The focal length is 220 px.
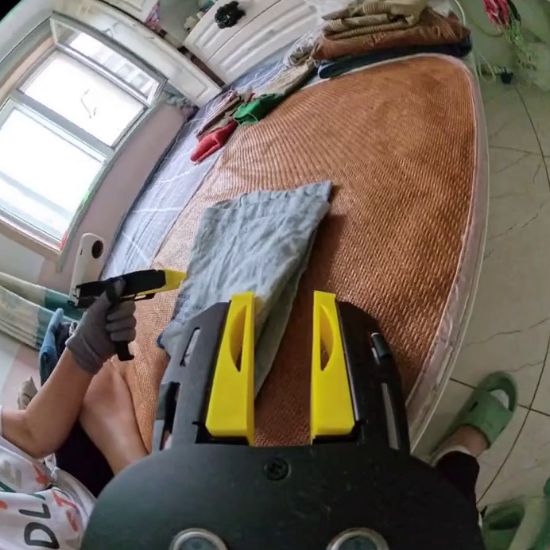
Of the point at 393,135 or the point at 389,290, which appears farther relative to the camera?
the point at 393,135

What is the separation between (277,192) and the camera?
1.075ft

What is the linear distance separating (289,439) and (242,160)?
2.084 ft

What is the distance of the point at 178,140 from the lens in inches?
78.69

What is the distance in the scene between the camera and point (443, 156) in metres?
0.196

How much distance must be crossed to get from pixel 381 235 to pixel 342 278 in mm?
59

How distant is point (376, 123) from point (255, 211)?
248mm

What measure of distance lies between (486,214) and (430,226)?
6.8cm

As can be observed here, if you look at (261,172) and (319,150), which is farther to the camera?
(261,172)

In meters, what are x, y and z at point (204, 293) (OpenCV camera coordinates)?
(-0.115, 0.029, 0.355)

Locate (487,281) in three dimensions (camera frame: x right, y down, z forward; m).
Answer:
(0.680, 0.001, 0.512)

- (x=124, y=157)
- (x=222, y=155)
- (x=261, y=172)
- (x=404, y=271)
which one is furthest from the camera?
(x=124, y=157)

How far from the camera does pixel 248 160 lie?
1.808 ft

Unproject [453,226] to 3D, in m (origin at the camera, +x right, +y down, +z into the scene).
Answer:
(0.164, -0.050, 0.164)

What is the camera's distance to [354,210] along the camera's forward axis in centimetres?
24.1

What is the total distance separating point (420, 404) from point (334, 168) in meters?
0.310

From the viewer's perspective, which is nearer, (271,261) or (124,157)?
(271,261)

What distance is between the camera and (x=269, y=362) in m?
0.211

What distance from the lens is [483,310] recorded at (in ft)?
1.618

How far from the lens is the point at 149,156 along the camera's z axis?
1960mm

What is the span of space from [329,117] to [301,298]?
405mm

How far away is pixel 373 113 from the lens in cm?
31.4

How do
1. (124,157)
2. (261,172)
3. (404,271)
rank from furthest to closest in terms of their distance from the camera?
(124,157)
(261,172)
(404,271)
